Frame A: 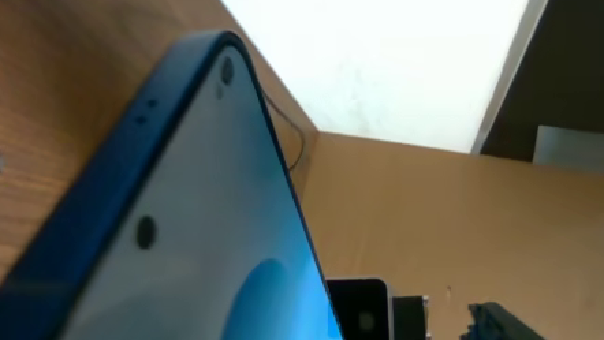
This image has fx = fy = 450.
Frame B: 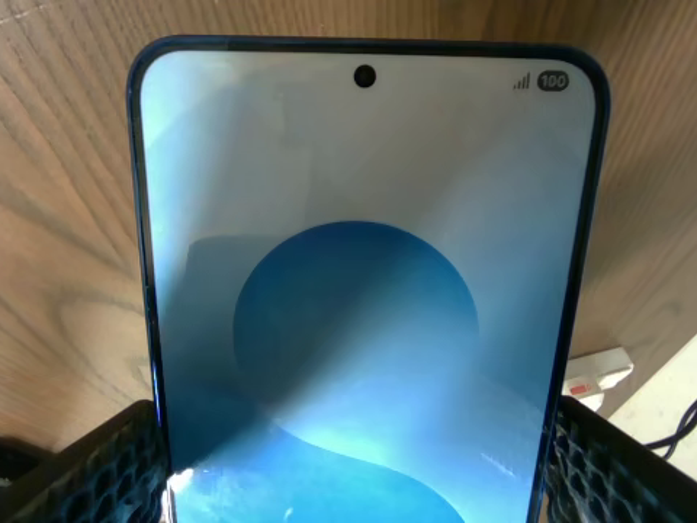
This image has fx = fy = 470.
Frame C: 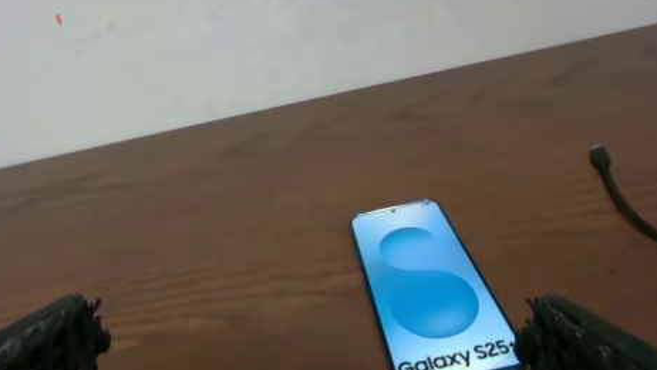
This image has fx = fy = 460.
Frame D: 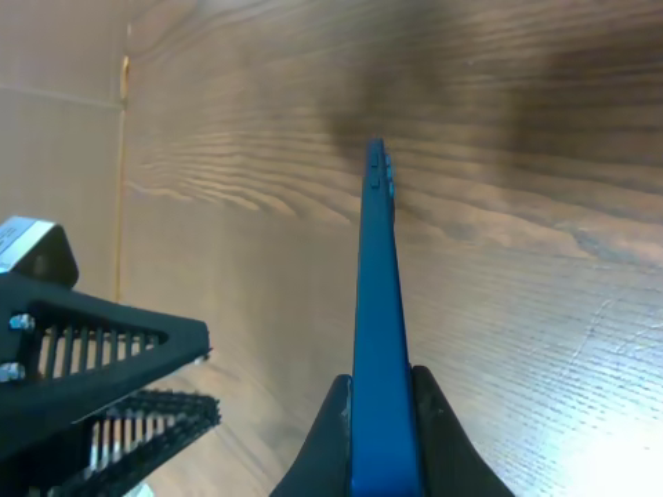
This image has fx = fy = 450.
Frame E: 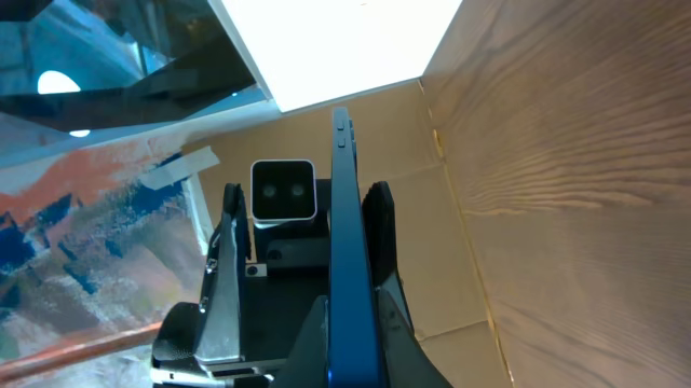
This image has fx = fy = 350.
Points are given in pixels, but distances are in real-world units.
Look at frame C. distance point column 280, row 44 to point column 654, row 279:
44.8 centimeters
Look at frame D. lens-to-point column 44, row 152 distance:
71.7 centimeters
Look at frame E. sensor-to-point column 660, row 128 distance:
29.1 centimeters
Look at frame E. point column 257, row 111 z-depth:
83.6 centimeters
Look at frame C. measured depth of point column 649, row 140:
42.7 centimeters
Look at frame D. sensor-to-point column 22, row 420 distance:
14.0 centimeters
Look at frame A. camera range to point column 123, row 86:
43.6 centimeters
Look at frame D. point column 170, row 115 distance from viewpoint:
61.7 centimeters
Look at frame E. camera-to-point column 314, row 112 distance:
83.7 centimeters
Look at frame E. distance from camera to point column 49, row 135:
84.1 centimeters
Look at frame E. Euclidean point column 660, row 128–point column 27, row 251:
115.8 centimeters
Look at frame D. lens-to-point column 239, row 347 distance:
47.6 centimeters
